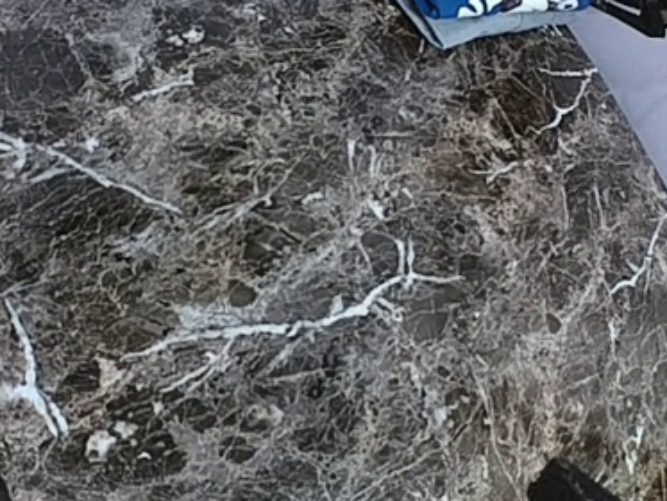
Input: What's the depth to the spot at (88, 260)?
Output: I'd estimate 29.5 cm.
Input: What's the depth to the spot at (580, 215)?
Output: I'd estimate 51.1 cm.
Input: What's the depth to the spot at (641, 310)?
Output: I'd estimate 51.4 cm.
